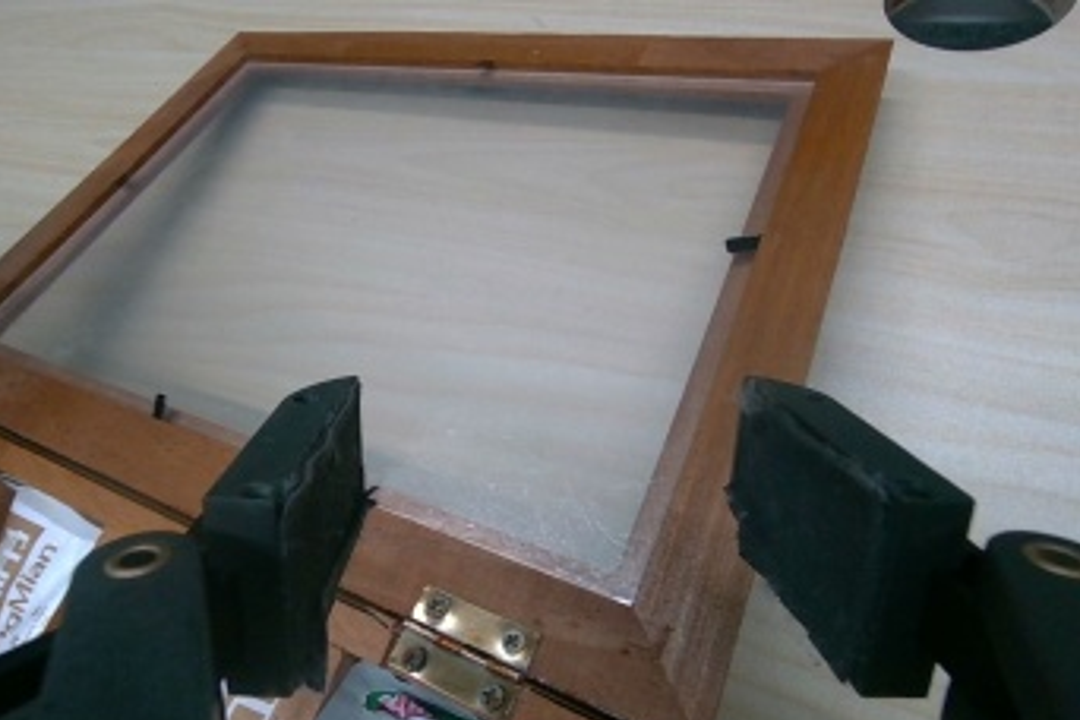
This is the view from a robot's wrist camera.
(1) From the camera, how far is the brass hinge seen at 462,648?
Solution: 11.9 cm
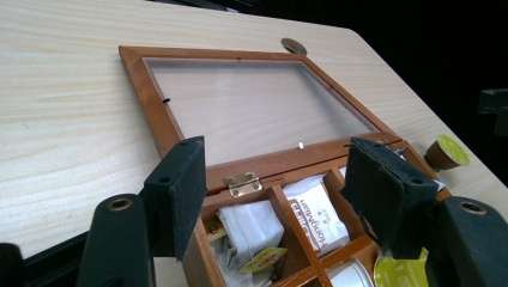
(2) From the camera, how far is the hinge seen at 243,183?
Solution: 17.9 cm
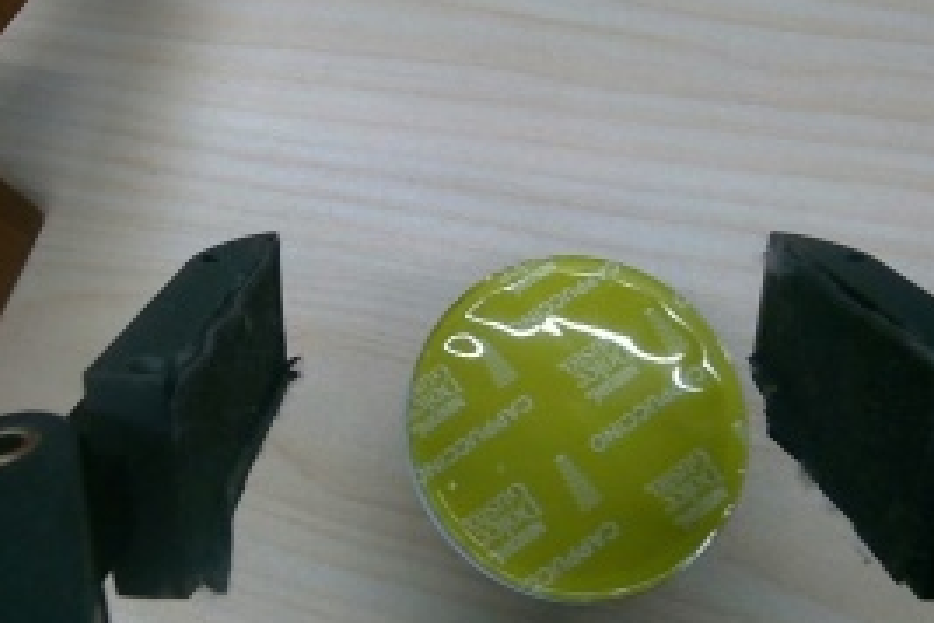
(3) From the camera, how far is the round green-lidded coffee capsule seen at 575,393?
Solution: 11.5 cm
